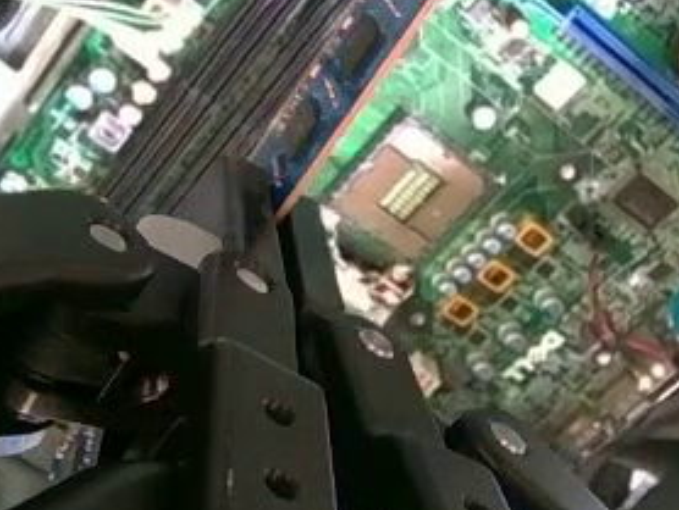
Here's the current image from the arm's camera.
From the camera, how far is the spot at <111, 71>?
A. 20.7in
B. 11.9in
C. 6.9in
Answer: B
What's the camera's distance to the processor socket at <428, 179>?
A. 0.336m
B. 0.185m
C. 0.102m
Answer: A
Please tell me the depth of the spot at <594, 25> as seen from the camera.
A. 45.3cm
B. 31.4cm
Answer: B
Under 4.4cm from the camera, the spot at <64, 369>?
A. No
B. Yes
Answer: A
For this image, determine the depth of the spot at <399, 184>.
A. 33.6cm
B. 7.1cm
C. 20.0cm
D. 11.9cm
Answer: A
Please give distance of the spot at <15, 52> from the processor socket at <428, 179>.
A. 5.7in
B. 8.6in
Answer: A
